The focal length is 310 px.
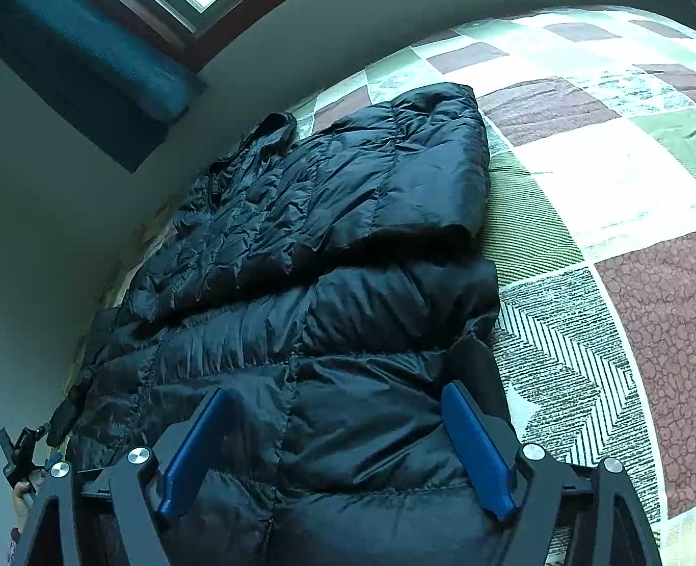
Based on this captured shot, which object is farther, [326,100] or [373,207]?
[326,100]

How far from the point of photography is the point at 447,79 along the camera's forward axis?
1.000 feet

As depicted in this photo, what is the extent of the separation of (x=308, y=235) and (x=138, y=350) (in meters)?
0.249

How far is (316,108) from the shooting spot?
0.472 metres

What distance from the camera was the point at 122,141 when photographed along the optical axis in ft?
1.897

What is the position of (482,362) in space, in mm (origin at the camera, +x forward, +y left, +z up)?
(119, -56, -32)

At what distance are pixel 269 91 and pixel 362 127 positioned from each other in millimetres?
541

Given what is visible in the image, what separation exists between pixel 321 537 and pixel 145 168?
98.3 centimetres

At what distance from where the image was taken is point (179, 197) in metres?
0.724

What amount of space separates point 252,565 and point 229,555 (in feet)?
0.045

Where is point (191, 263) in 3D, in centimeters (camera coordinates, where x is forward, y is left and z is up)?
(31.2, 17.0, 2.3)

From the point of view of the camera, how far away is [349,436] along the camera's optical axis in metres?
0.127

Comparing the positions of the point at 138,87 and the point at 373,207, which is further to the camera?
the point at 138,87

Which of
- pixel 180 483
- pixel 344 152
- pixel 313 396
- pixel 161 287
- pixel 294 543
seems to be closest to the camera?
pixel 180 483

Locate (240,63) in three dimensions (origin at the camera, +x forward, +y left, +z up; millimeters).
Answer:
(565, 239, 513)

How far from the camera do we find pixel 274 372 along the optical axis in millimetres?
170

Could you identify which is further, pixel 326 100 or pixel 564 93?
pixel 326 100

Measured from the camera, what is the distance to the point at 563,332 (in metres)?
0.122

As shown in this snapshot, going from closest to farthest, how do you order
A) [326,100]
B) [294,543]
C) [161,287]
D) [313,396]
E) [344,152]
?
1. [294,543]
2. [313,396]
3. [344,152]
4. [161,287]
5. [326,100]

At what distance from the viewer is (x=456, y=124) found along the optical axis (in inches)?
7.06

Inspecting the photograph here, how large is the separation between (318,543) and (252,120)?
2.615 ft

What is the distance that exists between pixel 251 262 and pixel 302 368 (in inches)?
3.74

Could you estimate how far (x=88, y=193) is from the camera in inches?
30.51
